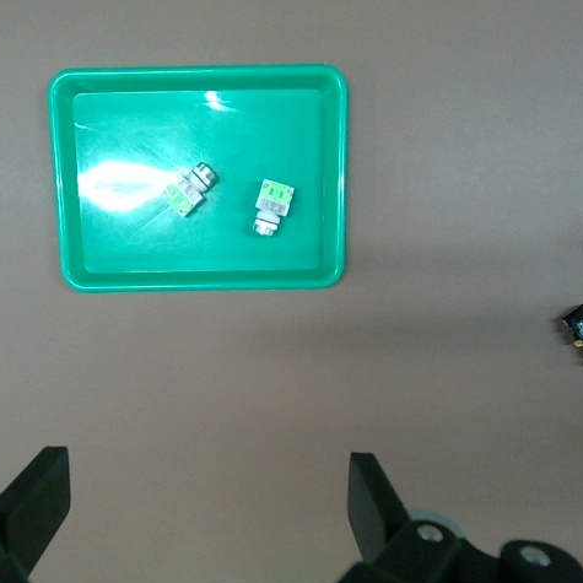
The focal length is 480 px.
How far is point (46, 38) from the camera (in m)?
0.542
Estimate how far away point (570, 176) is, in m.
0.575
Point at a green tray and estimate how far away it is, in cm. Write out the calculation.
Pixel: (127, 252)
Endpoints: (54, 180), (345, 176)
Size in pixels = √((345 − 54)² + (180 − 176)²) = 291 px
True size ≈ 33.7 cm
Distance = focal length × true size / size in pixels = 480 × 33.7 / 291 = 55.6 cm
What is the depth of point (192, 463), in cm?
63.7
